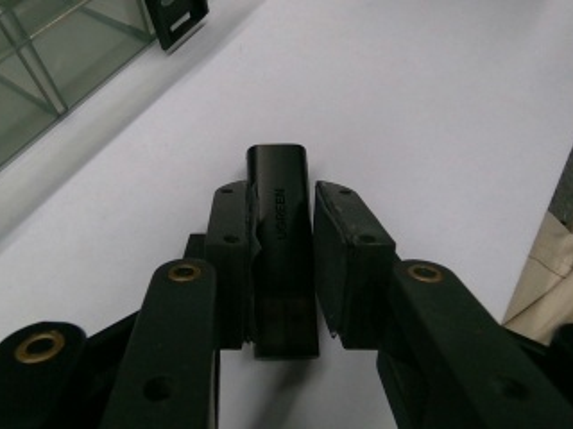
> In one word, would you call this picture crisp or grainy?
Grainy
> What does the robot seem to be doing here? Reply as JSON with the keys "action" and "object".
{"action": "gripping or about to pick up", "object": "slim black item marked UGREEN"}
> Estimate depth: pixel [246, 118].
approx. 14.0 centimetres
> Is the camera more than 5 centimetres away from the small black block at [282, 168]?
yep
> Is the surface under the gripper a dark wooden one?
No, the surface is plain and pale, close to white.
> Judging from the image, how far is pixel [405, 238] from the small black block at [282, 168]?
approx. 4.4 centimetres
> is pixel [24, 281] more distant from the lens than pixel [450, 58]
nope
